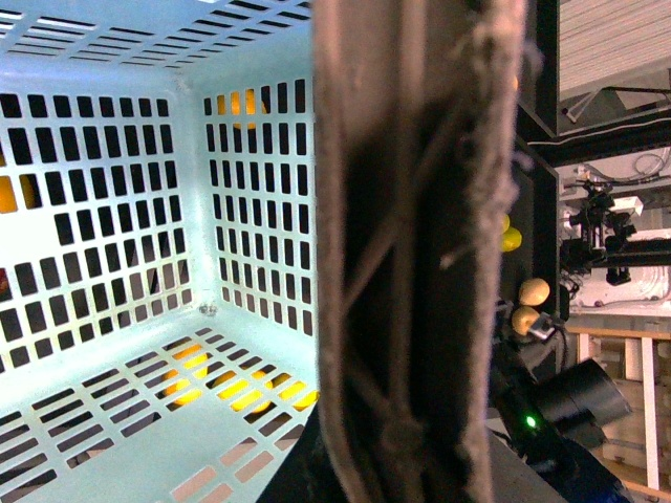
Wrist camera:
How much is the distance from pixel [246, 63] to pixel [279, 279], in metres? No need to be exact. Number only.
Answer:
0.15
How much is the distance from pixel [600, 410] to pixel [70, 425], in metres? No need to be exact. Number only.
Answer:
0.41
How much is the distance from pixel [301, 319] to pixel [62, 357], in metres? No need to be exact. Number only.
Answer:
0.17
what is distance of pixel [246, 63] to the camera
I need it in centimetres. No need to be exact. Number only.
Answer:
27
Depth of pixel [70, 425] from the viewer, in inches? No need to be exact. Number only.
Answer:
10
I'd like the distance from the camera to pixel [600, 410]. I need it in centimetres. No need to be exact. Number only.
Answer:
36
